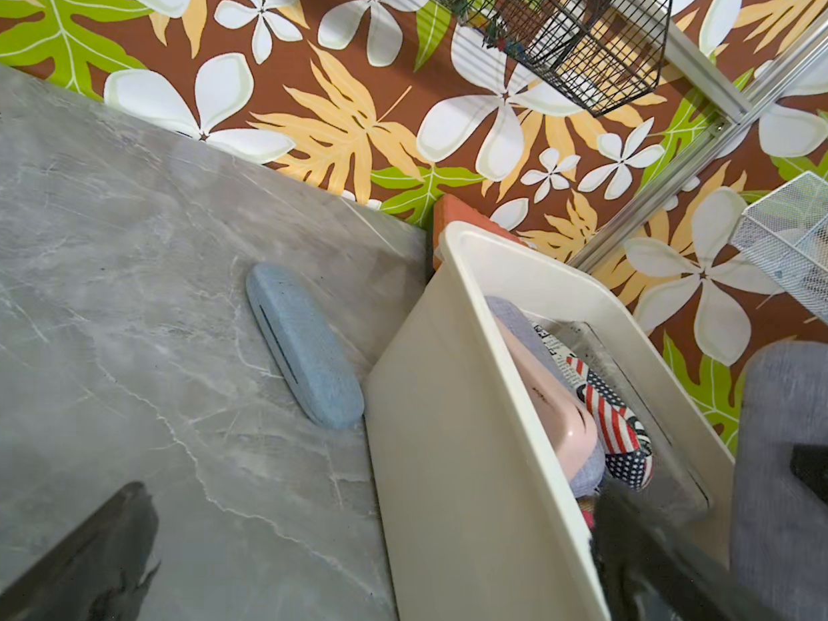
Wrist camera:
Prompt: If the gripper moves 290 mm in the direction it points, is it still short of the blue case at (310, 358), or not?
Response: No.

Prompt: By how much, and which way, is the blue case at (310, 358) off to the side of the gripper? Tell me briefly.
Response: 50 mm to the left, roughly.

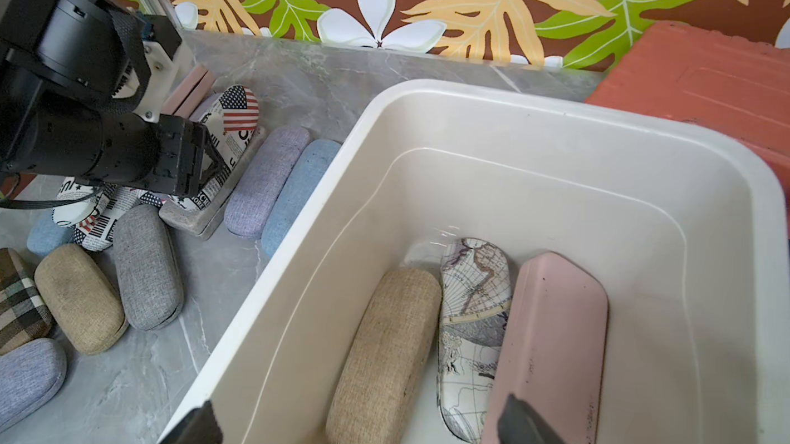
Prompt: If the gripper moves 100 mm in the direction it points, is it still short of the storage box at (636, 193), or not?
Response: Yes.

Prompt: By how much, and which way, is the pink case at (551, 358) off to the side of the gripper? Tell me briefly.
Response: 149 mm to the right, roughly.

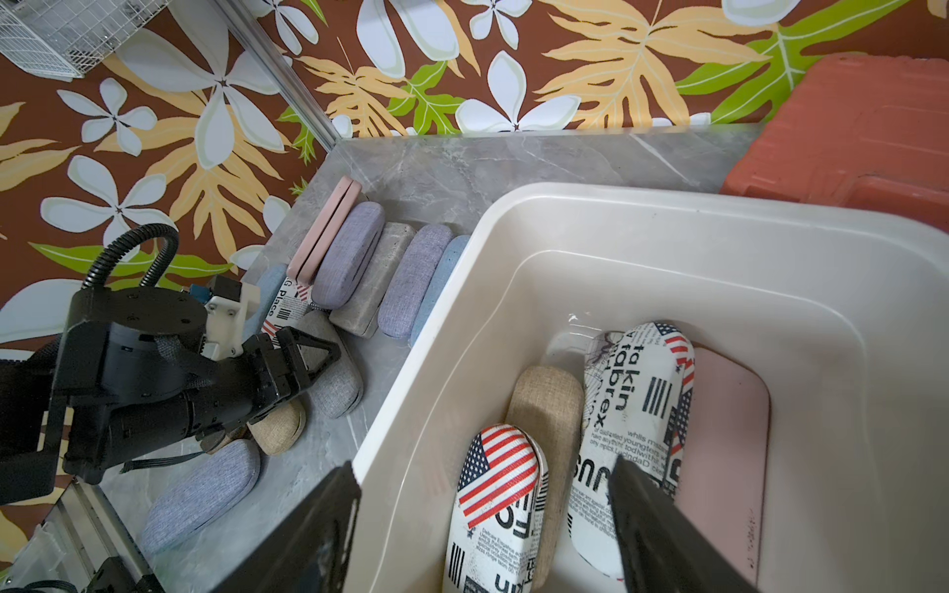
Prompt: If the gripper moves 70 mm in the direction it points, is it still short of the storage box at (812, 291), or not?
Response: Yes.

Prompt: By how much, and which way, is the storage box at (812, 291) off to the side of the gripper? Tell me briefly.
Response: 182 mm to the right, roughly.

